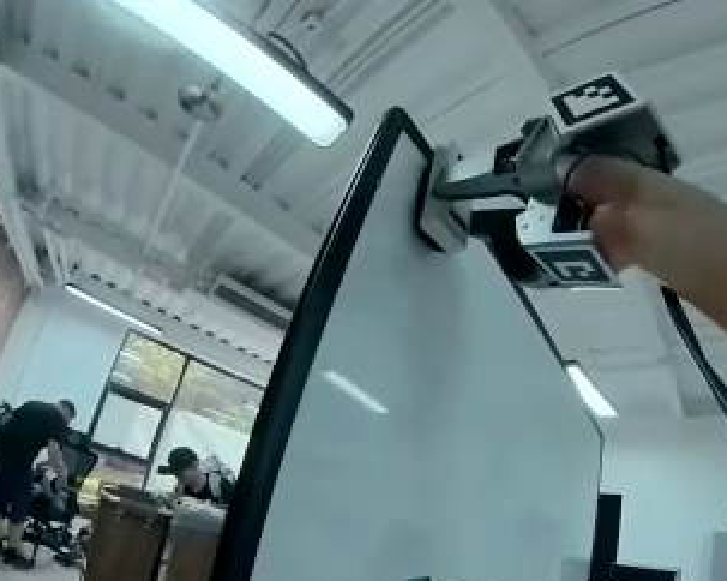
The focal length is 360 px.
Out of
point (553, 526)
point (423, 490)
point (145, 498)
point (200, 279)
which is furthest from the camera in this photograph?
point (200, 279)

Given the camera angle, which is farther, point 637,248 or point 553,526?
point 553,526

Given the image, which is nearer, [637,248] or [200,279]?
[637,248]

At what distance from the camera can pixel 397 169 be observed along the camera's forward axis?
0.367 meters

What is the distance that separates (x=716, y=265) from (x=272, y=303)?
137.75 inches

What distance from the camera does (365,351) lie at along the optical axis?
286 millimetres

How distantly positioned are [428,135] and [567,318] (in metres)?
1.752

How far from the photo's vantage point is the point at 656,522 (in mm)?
2200

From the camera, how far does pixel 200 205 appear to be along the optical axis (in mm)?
2734

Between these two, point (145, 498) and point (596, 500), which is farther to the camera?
point (145, 498)

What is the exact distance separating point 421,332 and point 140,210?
332.5cm

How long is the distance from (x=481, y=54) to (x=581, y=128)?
143.9 cm

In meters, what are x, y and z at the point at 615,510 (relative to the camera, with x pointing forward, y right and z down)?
(1.858, 1.787, 1.508)

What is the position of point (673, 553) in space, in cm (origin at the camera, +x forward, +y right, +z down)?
(188.8, 270.8, 220.2)

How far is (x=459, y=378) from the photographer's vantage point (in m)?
0.381

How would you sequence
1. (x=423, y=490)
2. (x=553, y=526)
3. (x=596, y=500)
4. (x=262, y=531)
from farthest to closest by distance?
1. (x=596, y=500)
2. (x=553, y=526)
3. (x=423, y=490)
4. (x=262, y=531)

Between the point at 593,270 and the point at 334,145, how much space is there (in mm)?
1936

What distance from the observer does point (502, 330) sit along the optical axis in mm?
492

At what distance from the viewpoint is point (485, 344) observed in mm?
442

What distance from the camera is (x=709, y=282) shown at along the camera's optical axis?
15.8 cm

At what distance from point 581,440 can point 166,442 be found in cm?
496.7

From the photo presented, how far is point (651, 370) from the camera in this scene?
99.21 inches

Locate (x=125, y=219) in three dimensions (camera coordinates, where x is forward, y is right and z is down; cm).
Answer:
(313.8, -209.3, -70.1)
